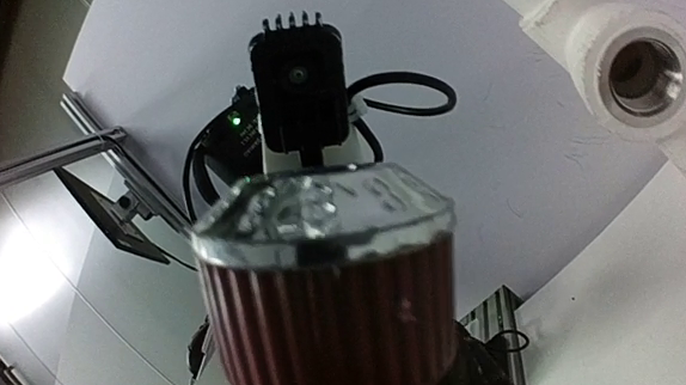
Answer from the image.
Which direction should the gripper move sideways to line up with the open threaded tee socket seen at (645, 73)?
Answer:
right
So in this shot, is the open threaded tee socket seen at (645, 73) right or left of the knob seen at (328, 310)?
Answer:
right
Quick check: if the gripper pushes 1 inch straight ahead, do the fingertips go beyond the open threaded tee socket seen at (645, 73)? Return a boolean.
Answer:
false
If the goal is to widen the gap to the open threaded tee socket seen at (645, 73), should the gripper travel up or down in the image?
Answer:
down
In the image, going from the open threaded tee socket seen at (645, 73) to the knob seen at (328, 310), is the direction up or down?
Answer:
down
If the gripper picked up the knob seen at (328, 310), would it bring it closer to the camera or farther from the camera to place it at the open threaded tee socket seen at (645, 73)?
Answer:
farther
